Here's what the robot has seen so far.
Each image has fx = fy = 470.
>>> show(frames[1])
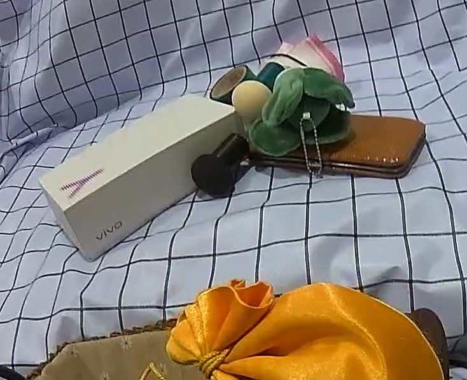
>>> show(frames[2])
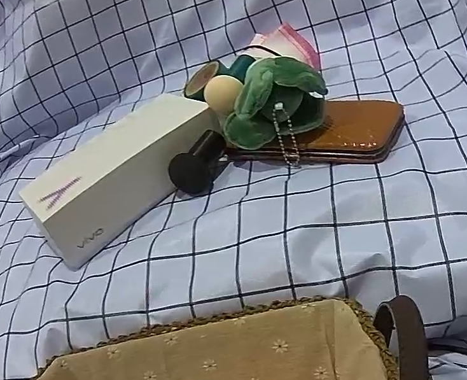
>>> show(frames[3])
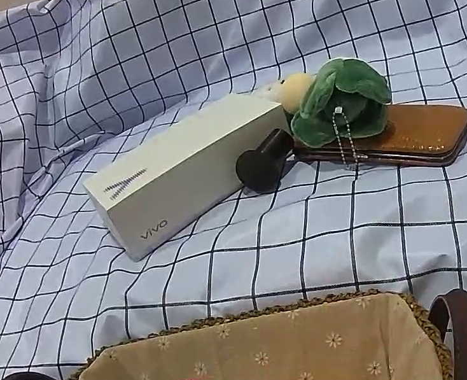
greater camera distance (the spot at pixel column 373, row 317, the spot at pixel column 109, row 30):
The spot at pixel column 109, row 30.
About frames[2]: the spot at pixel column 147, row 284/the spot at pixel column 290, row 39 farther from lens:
The spot at pixel column 290, row 39.
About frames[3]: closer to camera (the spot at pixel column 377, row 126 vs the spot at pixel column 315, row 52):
The spot at pixel column 377, row 126.
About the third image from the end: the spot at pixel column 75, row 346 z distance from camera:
33 centimeters.
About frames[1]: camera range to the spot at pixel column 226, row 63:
63 centimeters.
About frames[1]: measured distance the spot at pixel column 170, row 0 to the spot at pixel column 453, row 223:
48 centimeters.
